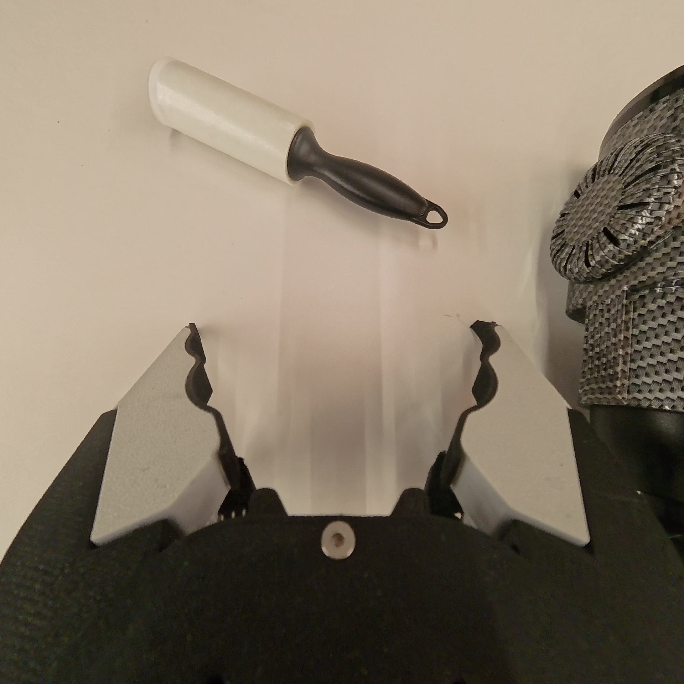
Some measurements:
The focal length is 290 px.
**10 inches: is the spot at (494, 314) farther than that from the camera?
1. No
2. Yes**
1

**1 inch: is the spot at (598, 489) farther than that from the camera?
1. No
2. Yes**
2

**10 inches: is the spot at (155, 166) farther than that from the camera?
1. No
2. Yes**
1

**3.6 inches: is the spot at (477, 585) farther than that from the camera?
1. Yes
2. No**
2

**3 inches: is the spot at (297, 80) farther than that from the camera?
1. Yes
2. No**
1

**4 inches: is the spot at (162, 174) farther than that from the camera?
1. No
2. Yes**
2

